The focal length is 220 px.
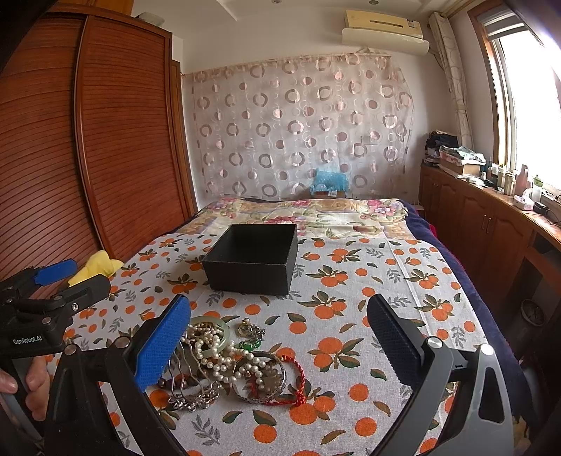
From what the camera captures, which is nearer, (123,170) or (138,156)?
(123,170)

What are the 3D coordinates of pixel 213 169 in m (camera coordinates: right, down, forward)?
(-0.724, -0.743, 2.228)

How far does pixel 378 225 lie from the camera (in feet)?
3.719

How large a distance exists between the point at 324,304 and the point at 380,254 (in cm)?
16.9

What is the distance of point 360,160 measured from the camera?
193.2 cm

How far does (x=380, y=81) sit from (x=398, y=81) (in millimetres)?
189

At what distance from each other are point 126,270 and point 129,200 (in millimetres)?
713

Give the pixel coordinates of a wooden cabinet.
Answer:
(491, 217)

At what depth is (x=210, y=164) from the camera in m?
2.209

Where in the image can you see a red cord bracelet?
(294,379)

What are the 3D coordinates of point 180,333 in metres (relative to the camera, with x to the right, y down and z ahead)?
(-0.050, 0.048, 0.092)

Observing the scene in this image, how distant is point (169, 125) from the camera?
1138 millimetres

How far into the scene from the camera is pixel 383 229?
1072 mm

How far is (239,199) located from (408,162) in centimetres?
167.8

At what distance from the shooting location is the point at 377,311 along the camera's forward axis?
9.3cm

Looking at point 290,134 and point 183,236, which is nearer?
point 183,236

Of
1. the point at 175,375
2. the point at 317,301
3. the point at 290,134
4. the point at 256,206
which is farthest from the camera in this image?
the point at 290,134

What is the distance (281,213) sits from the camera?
4.584 feet

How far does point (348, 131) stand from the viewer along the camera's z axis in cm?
183.4
